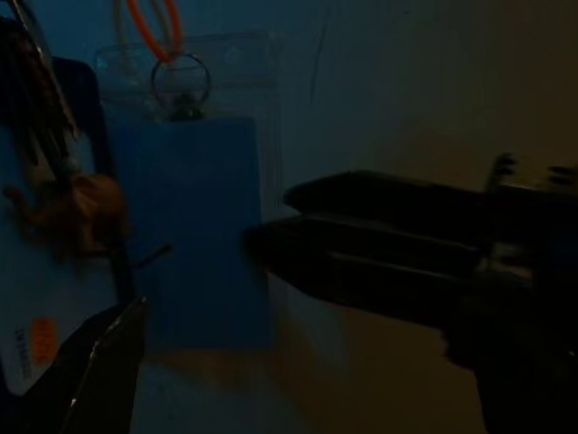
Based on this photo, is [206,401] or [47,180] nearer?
[47,180]

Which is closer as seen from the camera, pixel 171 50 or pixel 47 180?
pixel 47 180

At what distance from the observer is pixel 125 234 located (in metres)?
0.159

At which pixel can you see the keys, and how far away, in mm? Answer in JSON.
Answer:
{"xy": [45, 121], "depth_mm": 132}

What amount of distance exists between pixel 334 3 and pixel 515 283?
149mm

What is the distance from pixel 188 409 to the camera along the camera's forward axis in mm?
214

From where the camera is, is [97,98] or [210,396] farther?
[210,396]

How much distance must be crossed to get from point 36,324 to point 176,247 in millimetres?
54

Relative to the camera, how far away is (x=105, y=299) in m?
0.159

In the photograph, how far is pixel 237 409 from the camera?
0.754 feet

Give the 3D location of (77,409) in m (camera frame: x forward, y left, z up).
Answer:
(0.070, 0.030, -0.027)

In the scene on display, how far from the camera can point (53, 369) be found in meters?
0.076

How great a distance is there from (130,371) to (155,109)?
110 millimetres

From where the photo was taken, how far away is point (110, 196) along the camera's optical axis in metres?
0.143

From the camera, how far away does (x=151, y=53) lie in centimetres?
18.5

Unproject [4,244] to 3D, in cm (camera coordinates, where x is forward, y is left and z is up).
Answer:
(12.5, 7.0, -0.7)

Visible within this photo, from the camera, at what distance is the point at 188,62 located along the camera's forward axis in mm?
193

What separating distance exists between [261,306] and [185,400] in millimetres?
67
